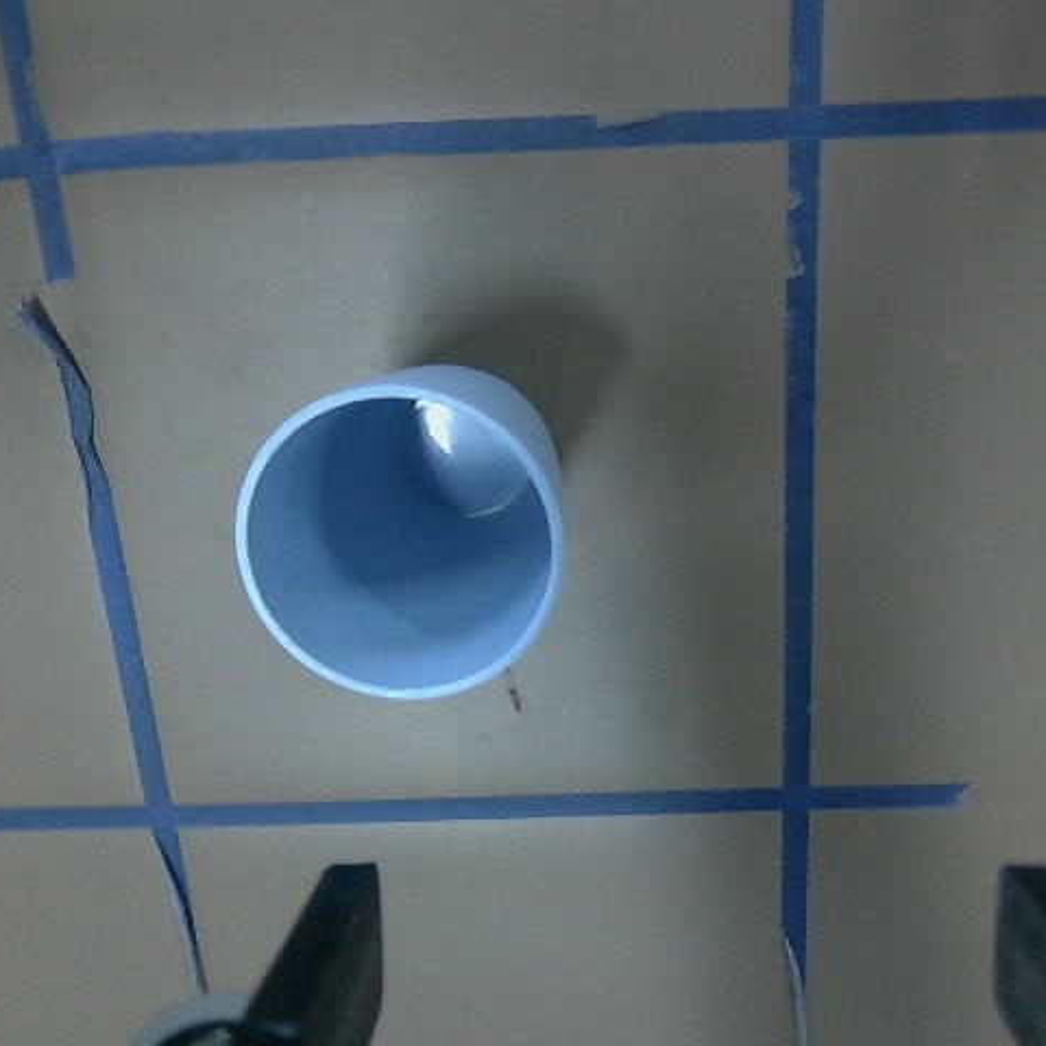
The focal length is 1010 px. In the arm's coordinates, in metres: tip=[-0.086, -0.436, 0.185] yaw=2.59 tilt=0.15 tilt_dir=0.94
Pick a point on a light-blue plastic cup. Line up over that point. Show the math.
Light-blue plastic cup: at (402, 506)
Spot straight below the gripper: (648, 542)
Offset right in the picture: about -0.082 m
Offset up in the picture: about 0.017 m
Picture right, in the arm's axes = (cos(yaw), sin(yaw)) = (cos(2.59), sin(2.59)) = (-0.852, 0.524)
Picture up, in the arm's axes = (-sin(yaw), cos(yaw)) = (-0.524, -0.852)
Move = offset right * picture right + offset up * picture up = -0.082 * (-0.852, 0.524) + 0.017 * (-0.524, -0.852) = (0.061, -0.057) m
Target = tip + move = (-0.086, -0.436) + (0.061, -0.057) = (-0.025, -0.493) m
Length of the move = sqrt(0.061^2 + (-0.057)^2) = 0.083 m
Lined up already (within 0.02 m)? 0.083 >= 0.02, so no
